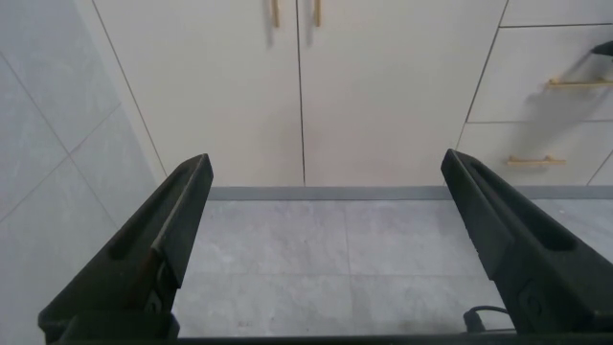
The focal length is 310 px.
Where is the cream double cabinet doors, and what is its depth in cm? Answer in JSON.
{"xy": [384, 86], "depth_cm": 74.3}
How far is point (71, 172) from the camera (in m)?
0.60
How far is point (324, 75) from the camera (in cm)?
72.4
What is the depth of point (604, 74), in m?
0.74
